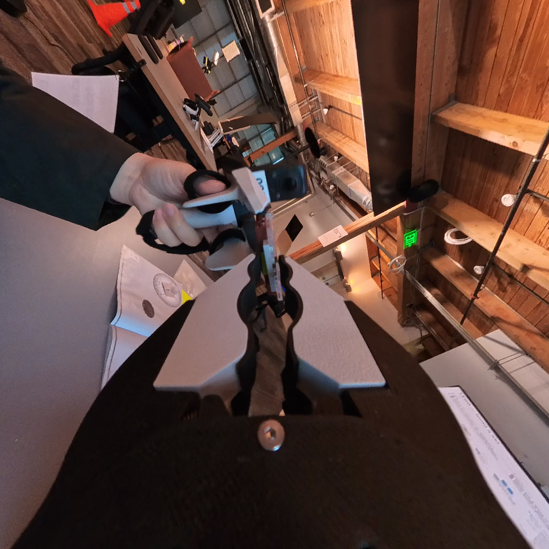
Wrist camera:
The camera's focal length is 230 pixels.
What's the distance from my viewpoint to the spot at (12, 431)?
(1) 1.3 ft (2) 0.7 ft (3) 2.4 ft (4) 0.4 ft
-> 2
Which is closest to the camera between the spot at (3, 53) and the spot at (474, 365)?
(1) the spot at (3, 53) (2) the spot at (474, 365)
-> 1
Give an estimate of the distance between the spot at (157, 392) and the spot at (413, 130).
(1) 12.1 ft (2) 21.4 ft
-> 1
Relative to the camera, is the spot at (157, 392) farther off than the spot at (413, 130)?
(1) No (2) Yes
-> 1
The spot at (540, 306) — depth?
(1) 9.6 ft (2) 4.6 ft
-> 1
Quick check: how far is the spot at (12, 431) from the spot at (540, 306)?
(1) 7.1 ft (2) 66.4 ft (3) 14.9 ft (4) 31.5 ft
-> 3
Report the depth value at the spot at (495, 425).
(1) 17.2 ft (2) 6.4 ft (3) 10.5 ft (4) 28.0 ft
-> 3
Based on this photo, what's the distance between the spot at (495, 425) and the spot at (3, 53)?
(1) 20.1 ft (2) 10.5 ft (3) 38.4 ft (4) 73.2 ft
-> 1
